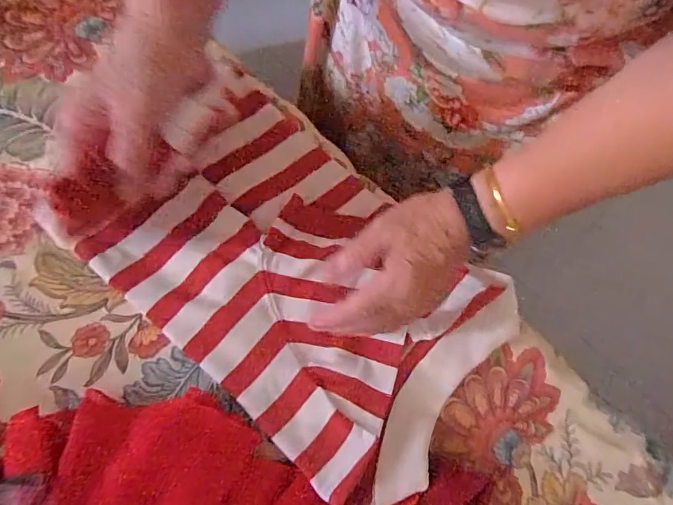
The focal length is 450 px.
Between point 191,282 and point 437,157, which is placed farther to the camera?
point 437,157

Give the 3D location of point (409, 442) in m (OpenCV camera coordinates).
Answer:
(0.062, 0.157, 0.377)

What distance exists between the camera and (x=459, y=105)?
1.515 ft

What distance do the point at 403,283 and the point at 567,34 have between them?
0.200 metres

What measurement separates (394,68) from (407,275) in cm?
27.3

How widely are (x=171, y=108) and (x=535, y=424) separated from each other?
1.345ft

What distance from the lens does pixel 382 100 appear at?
21.34 inches

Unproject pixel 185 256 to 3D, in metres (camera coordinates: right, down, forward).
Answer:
(-0.133, 0.003, 0.424)

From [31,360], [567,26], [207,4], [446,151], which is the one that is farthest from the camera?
[446,151]

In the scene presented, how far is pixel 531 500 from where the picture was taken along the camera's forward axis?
1.283 ft

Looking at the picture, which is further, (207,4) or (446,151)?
(446,151)

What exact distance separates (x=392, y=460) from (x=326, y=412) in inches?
2.55

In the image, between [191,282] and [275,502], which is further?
[191,282]

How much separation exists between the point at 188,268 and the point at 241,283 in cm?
4.9

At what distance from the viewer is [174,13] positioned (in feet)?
1.084

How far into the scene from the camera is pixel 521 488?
393 millimetres

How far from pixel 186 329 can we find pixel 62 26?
0.349 m

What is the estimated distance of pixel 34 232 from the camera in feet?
1.400

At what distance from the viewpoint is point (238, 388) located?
1.289ft

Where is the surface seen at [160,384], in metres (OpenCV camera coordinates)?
(-0.144, 0.109, 0.401)

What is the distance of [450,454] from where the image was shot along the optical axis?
391 millimetres

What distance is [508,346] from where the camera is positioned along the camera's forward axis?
1.413ft

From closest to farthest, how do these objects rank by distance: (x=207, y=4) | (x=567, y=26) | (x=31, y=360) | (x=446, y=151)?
(x=567, y=26)
(x=207, y=4)
(x=31, y=360)
(x=446, y=151)
